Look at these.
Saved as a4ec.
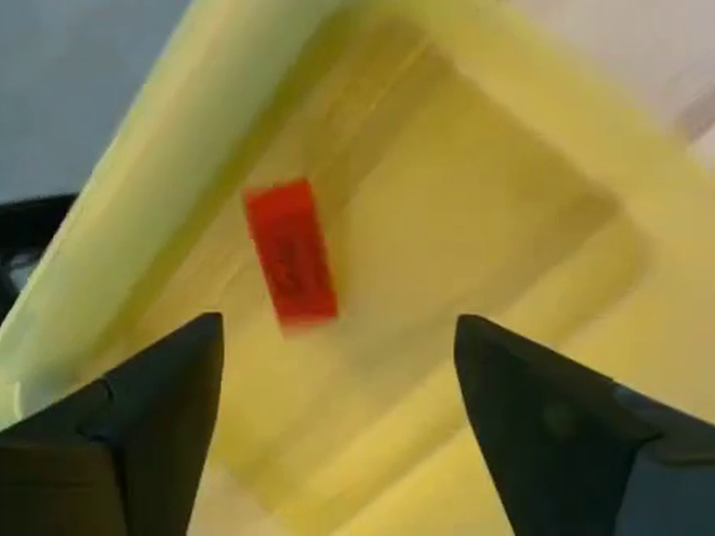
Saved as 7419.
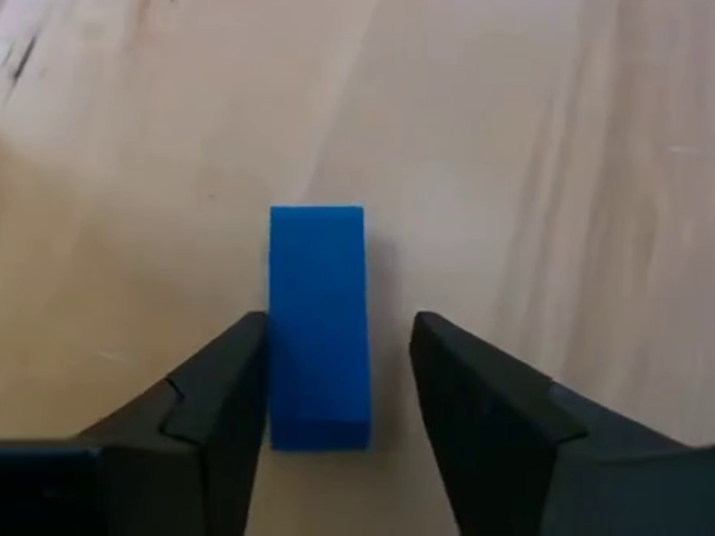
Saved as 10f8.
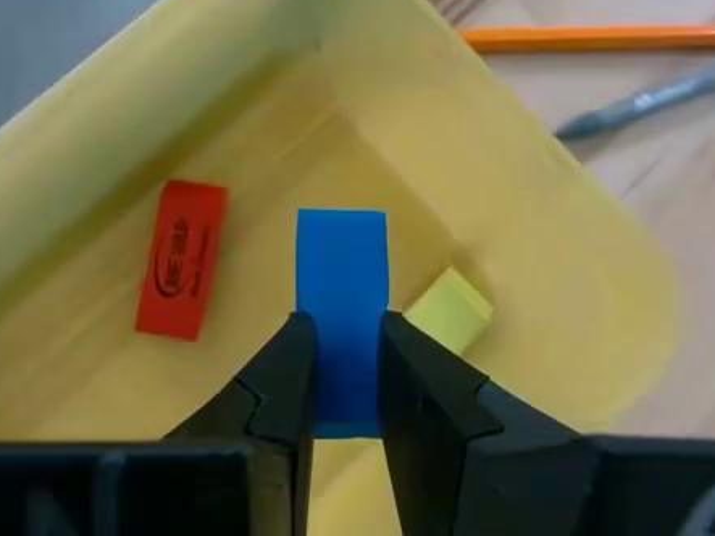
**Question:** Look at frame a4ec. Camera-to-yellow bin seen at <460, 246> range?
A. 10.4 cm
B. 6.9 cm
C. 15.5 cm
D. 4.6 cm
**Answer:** C. 15.5 cm

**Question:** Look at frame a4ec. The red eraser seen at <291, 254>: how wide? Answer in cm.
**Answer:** 2.0 cm.

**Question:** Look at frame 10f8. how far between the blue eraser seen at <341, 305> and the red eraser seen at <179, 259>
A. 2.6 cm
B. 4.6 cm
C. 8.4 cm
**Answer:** C. 8.4 cm

